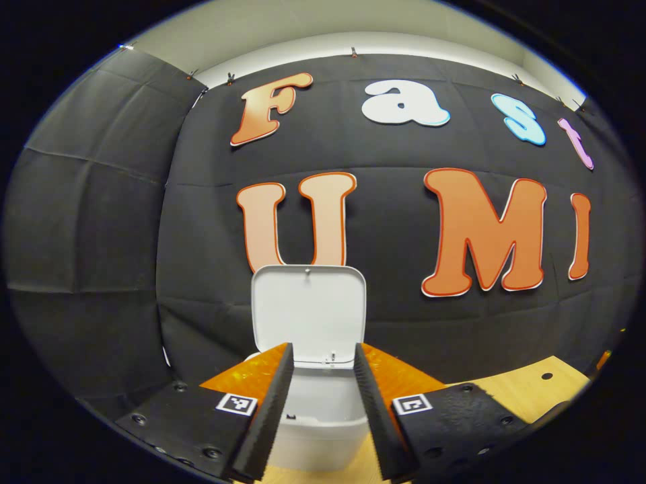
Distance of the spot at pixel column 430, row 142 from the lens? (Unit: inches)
That's 18.8 inches.

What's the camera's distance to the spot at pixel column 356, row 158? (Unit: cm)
Maybe 53.5 centimeters.

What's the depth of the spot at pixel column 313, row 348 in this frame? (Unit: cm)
The camera is 38.5 centimeters from the spot at pixel column 313, row 348.

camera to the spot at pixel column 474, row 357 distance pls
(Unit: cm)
Around 44.5 centimeters.

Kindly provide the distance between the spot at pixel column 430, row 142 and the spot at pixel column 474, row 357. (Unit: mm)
Approximately 736 millimeters.

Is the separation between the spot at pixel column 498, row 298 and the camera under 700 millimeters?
Yes

